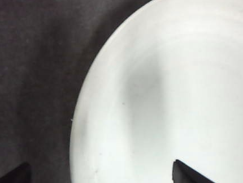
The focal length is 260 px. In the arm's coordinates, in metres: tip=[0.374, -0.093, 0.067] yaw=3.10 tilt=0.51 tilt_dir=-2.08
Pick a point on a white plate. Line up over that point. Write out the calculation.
White plate: pixel (183, 124)
Where the gripper would land: (91, 161)
Gap right in the image ~ 0.067 m
Gap up in the image ~ 0.022 m
Image right, in the arm's axes = (cos(yaw), sin(yaw)) = (cos(3.10), sin(3.10)) = (-0.999, 0.042)
Image up, in the arm's axes = (-sin(yaw), cos(yaw)) = (-0.042, -0.999)
Move = gap right * image right + gap up * image up = 0.067 * (-0.999, 0.042) + 0.022 * (-0.042, -0.999) = (-0.068, -0.019) m
New position = tip + move = (0.374, -0.093) + (-0.068, -0.019) = (0.306, -0.112) m
Distance to move = sqrt((-0.068)**2 + (-0.019)**2) = 0.071 m
Lined up to begin with (within 0.02 m)? 0.071 >= 0.02, so no
